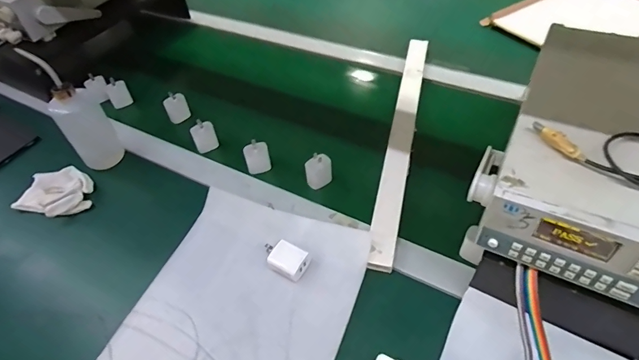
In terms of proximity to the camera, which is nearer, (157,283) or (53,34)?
(157,283)

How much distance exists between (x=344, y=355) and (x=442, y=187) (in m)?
0.38

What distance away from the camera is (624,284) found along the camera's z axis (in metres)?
0.38

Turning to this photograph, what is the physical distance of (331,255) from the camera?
55.4 cm

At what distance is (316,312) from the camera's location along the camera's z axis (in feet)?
1.69

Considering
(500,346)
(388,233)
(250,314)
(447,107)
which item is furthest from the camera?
(447,107)

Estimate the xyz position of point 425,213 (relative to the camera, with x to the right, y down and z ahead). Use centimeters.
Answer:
(19.3, 6.0, 72.4)

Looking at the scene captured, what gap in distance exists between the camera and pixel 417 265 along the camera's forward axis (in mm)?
554

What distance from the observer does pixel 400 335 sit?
1.613 feet

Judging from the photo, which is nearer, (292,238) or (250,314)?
(250,314)

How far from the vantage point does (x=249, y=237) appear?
57.5cm

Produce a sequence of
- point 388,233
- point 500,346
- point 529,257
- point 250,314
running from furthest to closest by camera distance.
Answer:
point 388,233, point 250,314, point 500,346, point 529,257

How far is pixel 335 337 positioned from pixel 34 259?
50.1 cm

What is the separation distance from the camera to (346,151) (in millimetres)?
807

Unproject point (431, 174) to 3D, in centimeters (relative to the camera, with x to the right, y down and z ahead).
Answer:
(21.2, -1.1, 75.1)

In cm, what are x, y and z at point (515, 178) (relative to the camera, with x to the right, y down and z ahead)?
(19.1, -0.1, 39.0)

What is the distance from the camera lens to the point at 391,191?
0.61m

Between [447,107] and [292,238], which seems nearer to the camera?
[292,238]

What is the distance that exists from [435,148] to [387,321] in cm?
44.2

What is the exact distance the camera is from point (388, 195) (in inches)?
23.91

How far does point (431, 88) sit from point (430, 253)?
0.39m

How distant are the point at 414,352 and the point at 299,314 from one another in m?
0.15

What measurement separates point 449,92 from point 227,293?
0.58 metres
